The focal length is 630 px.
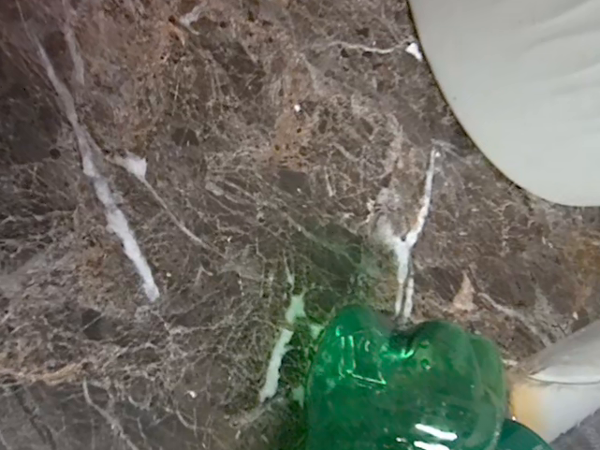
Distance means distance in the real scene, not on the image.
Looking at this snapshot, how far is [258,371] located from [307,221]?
0.184ft

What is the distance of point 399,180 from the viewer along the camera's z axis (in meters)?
0.276

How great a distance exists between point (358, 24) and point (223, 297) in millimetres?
122

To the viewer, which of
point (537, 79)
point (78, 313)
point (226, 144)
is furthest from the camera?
point (537, 79)

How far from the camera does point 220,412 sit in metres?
0.217

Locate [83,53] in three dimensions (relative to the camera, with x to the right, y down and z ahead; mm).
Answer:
(-71, -52, 193)

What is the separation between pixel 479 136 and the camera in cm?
29.6

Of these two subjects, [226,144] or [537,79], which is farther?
[537,79]

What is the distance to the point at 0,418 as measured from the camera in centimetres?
17.1

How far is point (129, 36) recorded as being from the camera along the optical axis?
0.204 m

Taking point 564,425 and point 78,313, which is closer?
point 78,313

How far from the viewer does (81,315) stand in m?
0.188

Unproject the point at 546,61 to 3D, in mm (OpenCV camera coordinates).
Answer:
(86, -56, 252)

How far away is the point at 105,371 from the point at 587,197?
0.226 meters

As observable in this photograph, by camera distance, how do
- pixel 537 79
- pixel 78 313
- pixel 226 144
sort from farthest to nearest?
pixel 537 79 > pixel 226 144 > pixel 78 313

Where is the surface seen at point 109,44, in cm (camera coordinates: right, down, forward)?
(-6.4, -5.6, 19.9)

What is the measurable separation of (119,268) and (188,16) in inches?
3.41

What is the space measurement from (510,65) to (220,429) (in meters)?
0.170

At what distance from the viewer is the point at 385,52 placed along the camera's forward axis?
0.905 feet

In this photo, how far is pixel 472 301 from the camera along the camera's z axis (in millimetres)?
298

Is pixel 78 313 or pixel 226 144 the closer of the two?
pixel 78 313

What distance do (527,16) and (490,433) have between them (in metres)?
0.139

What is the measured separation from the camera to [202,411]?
21.2 centimetres
